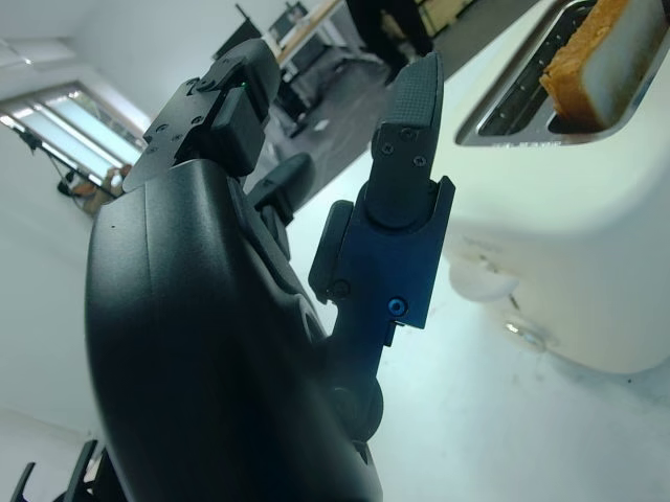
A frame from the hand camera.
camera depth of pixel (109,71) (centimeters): 367.8
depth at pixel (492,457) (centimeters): 21.6
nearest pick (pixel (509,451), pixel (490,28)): pixel (509,451)
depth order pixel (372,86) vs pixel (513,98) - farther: pixel (372,86)
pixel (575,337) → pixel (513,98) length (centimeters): 15.2
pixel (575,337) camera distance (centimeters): 17.7
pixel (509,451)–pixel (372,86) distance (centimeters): 291.5
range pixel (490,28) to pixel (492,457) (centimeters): 270.3
